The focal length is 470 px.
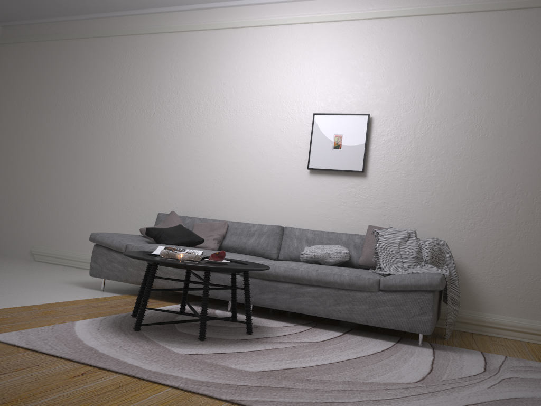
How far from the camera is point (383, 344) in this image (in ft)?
10.2

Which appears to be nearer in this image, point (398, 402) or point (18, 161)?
point (398, 402)

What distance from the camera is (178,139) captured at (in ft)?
17.6

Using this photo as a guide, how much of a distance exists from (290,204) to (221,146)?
3.47 ft

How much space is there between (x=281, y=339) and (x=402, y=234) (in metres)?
1.51

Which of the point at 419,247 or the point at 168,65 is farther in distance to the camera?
the point at 168,65

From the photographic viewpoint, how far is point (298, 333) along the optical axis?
3167 millimetres

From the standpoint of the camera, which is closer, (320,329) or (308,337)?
(308,337)

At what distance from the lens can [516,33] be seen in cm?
420

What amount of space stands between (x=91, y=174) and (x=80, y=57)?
157 centimetres

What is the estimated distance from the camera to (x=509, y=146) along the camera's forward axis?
162 inches

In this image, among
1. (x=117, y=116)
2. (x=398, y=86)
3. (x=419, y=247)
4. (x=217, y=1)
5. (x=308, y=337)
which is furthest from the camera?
(x=117, y=116)

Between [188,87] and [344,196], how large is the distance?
2268 mm

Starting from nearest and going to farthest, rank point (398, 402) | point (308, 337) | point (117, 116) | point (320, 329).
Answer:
point (398, 402) → point (308, 337) → point (320, 329) → point (117, 116)

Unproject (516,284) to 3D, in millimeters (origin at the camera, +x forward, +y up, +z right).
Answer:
(3984, -690, 1939)

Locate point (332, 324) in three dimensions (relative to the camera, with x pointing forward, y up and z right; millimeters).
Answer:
(3699, -958, 343)

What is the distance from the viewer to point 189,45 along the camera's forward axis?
17.9ft

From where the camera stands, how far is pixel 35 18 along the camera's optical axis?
250 inches

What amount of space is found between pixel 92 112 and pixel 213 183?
6.60 feet

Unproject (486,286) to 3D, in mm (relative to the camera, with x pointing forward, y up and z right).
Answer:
(4064, -723, 1712)

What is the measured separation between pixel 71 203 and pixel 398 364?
4.73 m

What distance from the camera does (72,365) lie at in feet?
6.61

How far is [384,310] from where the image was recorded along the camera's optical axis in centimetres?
322
